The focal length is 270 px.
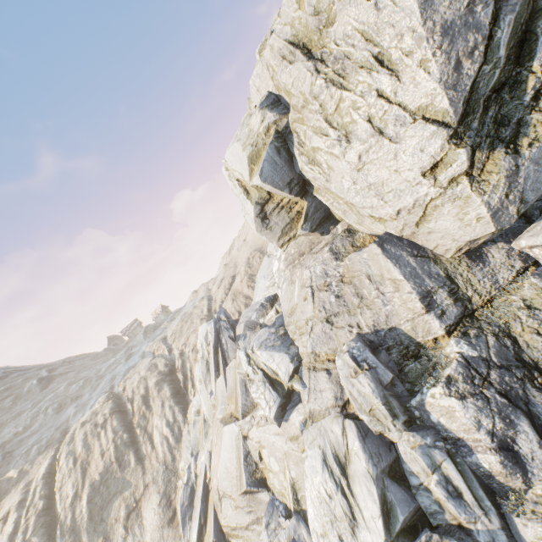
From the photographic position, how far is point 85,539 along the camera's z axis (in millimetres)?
23422

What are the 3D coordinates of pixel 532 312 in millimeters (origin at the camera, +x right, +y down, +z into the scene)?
(9882, 1554, 10250)

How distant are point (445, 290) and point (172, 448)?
28307 millimetres

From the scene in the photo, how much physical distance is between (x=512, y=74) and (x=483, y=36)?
1.74 m

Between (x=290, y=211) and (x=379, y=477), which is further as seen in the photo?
(x=290, y=211)

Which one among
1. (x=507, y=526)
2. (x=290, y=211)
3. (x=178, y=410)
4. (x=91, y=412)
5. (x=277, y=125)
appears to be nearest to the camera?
(x=507, y=526)

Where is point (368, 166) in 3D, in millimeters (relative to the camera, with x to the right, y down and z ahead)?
(4421, -4728, 12250)

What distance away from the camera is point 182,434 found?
27328 mm

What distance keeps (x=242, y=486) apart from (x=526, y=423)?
15.8 metres

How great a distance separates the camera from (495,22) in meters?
8.68

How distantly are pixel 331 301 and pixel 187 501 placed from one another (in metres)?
19.8

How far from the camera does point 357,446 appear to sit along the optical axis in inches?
476

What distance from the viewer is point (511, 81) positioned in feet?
30.6

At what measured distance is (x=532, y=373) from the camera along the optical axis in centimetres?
981

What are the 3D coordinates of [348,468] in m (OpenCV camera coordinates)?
(3.50, 8.93, 12.24)

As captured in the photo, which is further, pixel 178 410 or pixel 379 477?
pixel 178 410

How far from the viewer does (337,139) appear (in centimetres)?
1257

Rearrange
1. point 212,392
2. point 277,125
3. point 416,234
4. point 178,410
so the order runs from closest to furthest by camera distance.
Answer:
point 416,234 < point 277,125 < point 212,392 < point 178,410

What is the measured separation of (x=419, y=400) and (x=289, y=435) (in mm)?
8143

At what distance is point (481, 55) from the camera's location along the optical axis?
28.9 ft

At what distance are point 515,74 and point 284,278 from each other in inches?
591

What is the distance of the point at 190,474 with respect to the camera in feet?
73.7

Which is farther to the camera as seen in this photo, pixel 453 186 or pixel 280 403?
pixel 280 403
